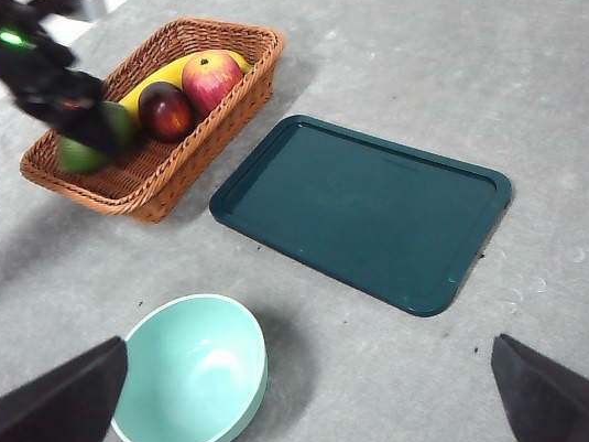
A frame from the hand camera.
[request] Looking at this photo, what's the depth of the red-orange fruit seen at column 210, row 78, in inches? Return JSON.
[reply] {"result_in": 21.3}
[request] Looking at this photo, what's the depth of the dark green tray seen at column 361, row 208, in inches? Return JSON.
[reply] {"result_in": 18.6}
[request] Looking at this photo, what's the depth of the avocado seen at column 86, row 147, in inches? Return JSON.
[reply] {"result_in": 19.7}
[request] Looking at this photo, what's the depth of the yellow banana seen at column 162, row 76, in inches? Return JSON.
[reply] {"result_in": 23.5}
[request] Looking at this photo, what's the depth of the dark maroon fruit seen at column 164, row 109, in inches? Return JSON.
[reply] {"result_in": 21.6}
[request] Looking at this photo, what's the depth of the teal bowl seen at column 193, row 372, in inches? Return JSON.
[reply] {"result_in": 16.0}
